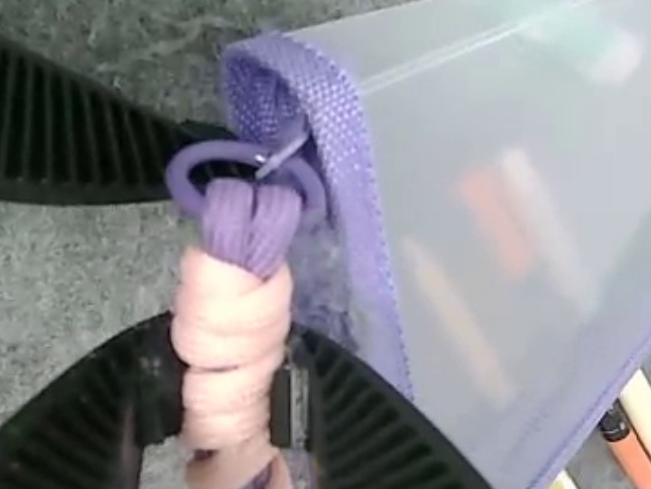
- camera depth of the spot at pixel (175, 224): 25 cm.
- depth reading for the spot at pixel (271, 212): 11 cm.
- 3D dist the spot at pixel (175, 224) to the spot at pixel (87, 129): 13 cm.
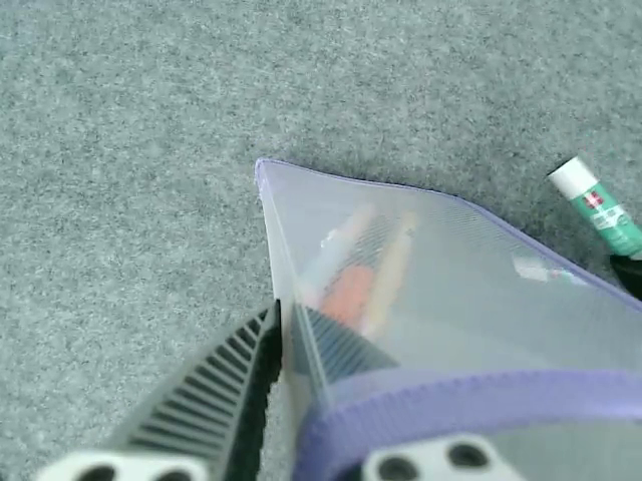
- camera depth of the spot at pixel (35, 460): 28 cm.
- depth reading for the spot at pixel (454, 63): 31 cm.
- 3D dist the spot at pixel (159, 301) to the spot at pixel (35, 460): 12 cm.
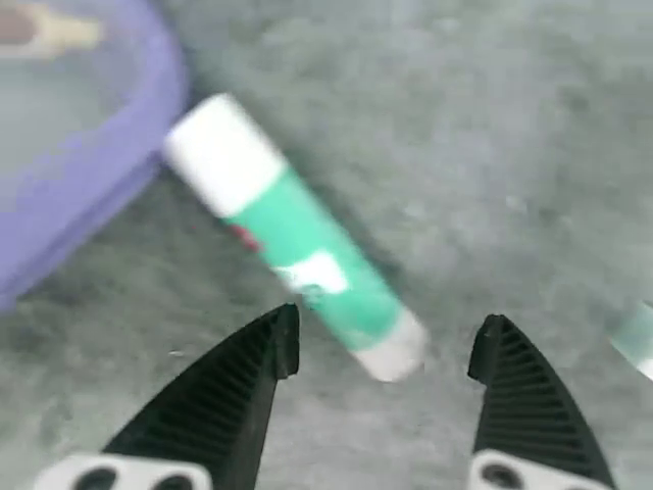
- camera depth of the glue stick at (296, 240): 11 cm.
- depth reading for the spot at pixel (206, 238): 13 cm.
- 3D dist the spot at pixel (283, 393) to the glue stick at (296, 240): 6 cm.
